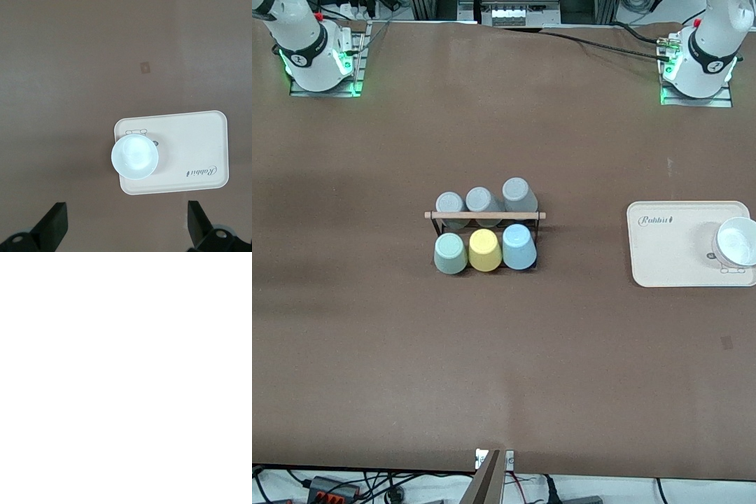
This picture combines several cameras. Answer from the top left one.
What left/right and up/down correction puts the beige tray at column 203, row 136 dead ahead of the jaws? Answer: Right by 17.8 cm, up by 0.5 cm
How far forward until the jaws are level with the beige tray at column 203, row 136? Answer: 39.3 cm
find the forward offset of the white bowl at column 134, row 156 from the fingertips along the gripper's pointing direction Answer: 38.6 cm
